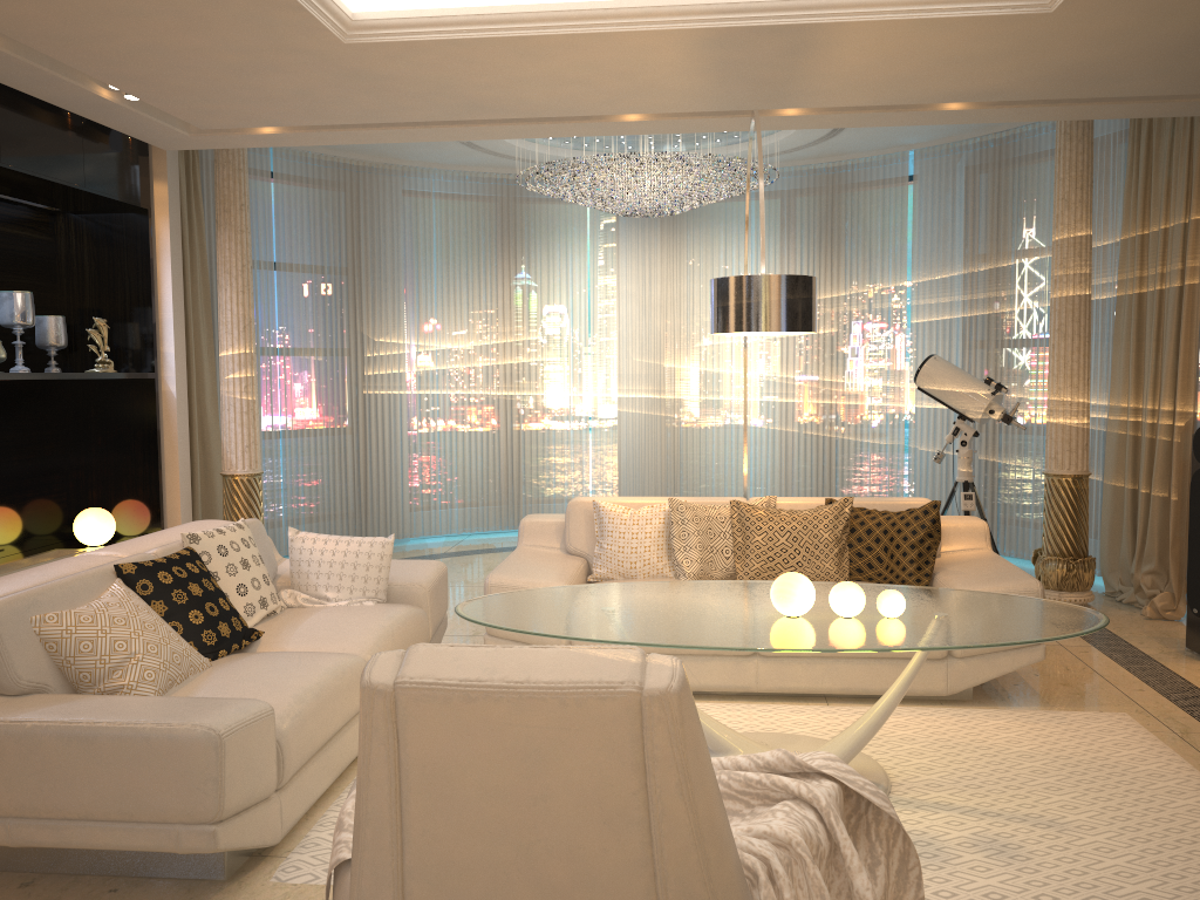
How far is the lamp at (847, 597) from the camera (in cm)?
335.4
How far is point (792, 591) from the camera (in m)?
3.30
